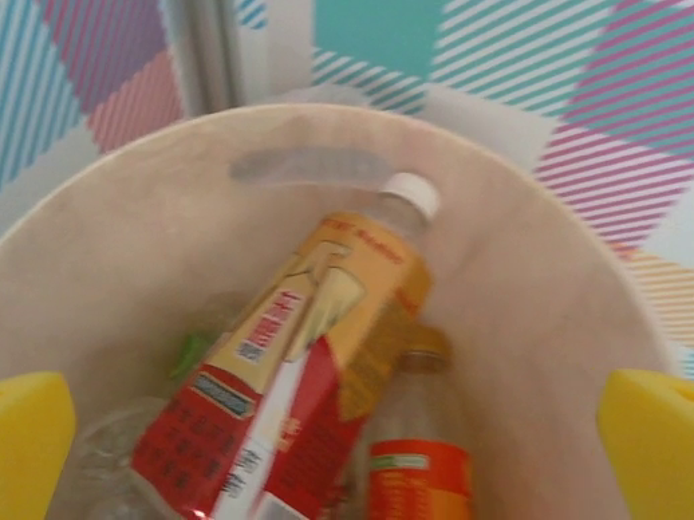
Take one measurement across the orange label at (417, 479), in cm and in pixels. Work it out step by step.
Physical size ≈ 5.2 cm
Opposite edges: (369, 479), (468, 479)
Size in the image = 468 - 369 = 99 px
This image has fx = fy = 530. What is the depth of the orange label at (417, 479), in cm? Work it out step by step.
Depth = focal length · physical size / size in the image = 530 · 5.2 / 99 = 27.8 cm
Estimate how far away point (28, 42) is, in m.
0.27
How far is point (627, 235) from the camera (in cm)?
37.2
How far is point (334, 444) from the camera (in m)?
0.21
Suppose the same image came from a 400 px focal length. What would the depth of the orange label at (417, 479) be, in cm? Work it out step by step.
Depth = focal length · physical size / size in the image = 400 · 5.2 / 99 = 21.0 cm
